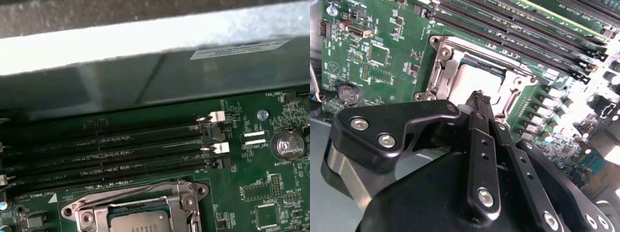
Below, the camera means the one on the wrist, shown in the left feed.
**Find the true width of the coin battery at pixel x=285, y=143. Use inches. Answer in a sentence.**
The width of the coin battery at pixel x=285, y=143 is 0.9 inches.

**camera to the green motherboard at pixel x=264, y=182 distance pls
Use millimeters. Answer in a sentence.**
The z-distance from the camera to the green motherboard at pixel x=264, y=182 is 196 millimeters.

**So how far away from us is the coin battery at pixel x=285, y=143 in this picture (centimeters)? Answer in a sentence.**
The camera sees the coin battery at pixel x=285, y=143 at a depth of 19.1 centimeters.

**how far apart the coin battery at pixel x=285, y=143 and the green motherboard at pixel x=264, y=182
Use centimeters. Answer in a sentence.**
The distance of the coin battery at pixel x=285, y=143 from the green motherboard at pixel x=264, y=182 is about 3.1 centimeters.

